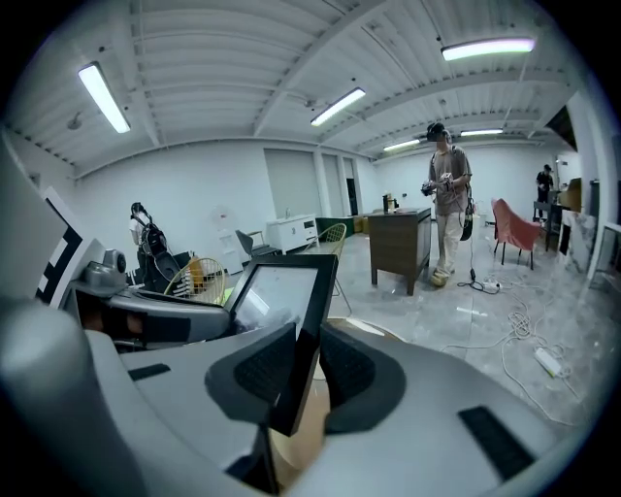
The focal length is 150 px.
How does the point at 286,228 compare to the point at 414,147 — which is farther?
the point at 414,147

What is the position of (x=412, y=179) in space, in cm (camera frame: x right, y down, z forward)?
(355.2, -255.5, 410.2)

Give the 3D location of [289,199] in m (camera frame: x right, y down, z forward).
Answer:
(-0.484, -1.333, 3.474)

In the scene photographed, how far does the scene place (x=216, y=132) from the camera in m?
2.02

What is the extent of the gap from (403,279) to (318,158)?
3773mm

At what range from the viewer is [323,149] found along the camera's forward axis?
373.7 cm

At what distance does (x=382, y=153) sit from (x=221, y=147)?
5302mm

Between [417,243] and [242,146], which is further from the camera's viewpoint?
[242,146]

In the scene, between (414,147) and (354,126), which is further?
(414,147)

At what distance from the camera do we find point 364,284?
5.061ft

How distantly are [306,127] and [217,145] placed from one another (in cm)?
197.3

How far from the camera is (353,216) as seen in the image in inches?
156.89

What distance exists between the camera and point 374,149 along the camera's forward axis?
14.195 feet

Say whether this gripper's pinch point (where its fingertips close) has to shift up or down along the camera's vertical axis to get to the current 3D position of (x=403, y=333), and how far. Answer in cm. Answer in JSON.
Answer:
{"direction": "down", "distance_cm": 49.5}

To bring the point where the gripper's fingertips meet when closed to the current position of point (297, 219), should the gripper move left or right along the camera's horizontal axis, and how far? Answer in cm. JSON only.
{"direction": "left", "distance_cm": 24.3}

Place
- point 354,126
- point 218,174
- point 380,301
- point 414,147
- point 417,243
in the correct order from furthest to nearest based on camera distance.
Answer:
point 414,147 > point 354,126 > point 218,174 > point 380,301 > point 417,243

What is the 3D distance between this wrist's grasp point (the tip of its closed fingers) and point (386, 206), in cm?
170.2

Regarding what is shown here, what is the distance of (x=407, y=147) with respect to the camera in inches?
146.32

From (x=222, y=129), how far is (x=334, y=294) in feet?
11.27

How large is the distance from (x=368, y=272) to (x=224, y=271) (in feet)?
8.50

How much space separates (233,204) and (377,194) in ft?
16.92

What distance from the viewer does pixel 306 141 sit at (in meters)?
3.13

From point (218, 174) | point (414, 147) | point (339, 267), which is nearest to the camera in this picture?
point (339, 267)

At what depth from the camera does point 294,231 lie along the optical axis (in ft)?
9.92

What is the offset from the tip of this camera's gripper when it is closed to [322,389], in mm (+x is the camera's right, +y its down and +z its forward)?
(38, 263, 160)

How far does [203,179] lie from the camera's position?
223.1 cm

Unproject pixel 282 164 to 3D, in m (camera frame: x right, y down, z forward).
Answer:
(-0.645, -2.175, 3.234)
